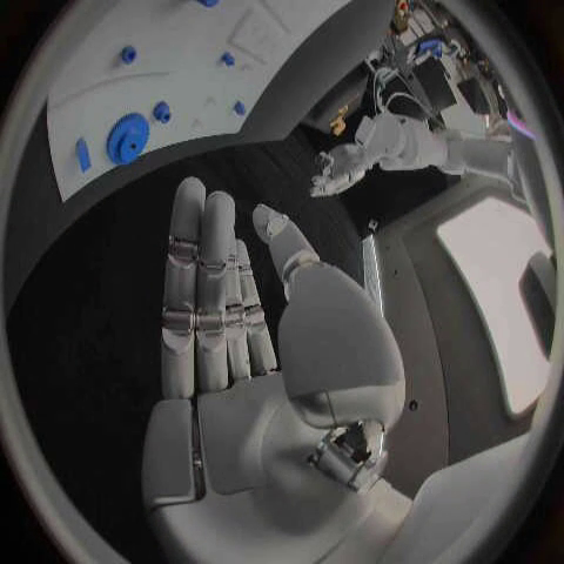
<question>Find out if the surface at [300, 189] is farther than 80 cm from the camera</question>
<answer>yes</answer>
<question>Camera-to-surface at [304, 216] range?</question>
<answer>Around 141.1 cm.</answer>
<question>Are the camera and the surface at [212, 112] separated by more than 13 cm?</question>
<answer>yes</answer>
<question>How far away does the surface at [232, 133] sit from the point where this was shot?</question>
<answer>Roughly 33.1 cm from the viewpoint.</answer>
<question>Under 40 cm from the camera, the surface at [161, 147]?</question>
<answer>yes</answer>
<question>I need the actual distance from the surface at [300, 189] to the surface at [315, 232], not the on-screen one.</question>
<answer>That's roughly 38.8 cm.</answer>
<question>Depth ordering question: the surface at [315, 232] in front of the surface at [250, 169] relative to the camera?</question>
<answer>no</answer>
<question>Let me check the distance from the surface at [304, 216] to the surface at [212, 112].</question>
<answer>They're about 127.6 cm apart.</answer>
